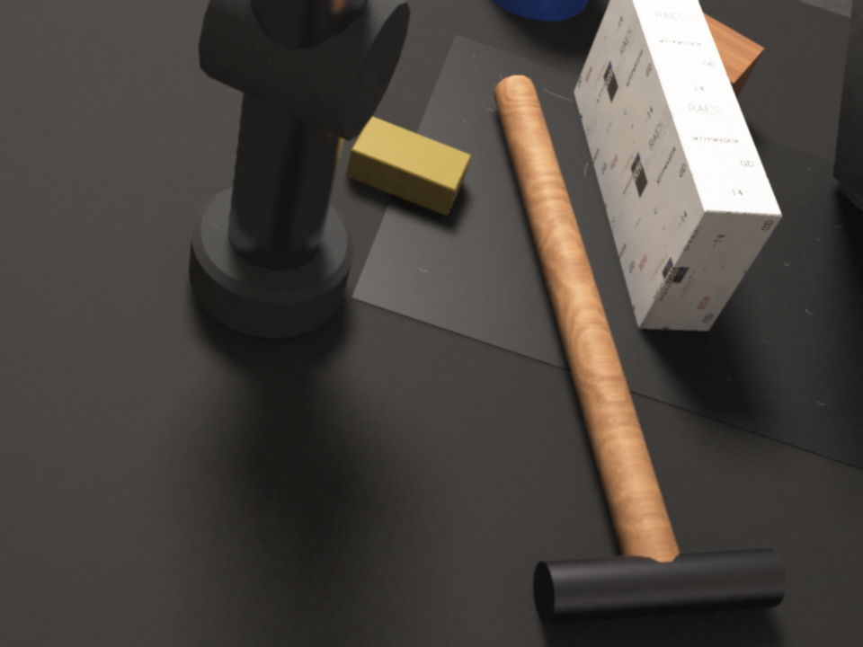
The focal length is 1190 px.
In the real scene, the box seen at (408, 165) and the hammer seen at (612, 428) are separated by 19 centimeters, point to point.
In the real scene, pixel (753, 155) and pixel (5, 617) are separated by 41 centimeters, point to point.
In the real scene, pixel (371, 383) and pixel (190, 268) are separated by 11 centimeters, point to point.
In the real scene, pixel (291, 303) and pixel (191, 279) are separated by 6 centimeters, point to point.
